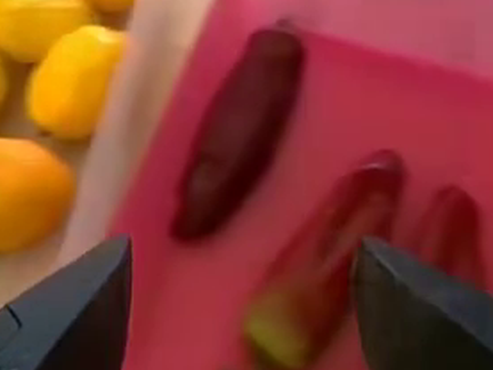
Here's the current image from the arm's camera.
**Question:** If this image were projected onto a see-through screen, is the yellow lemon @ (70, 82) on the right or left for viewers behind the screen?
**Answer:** right

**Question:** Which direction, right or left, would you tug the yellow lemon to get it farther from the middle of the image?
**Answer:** left

